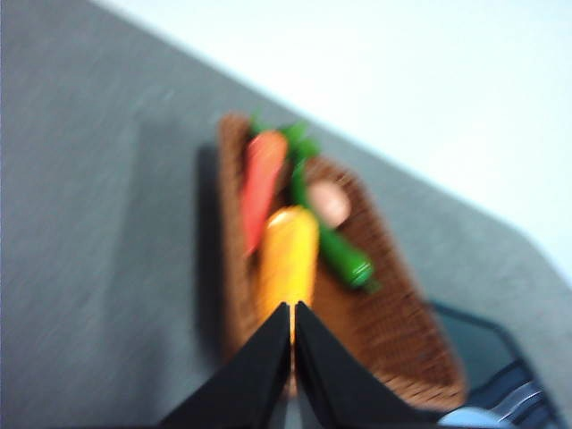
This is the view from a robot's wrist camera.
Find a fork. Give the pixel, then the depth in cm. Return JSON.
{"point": null, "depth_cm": null}

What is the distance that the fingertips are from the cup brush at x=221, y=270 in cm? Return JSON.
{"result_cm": null}

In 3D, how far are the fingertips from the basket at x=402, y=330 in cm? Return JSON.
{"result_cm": 25.8}

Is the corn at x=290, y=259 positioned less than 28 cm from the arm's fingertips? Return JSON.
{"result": true}

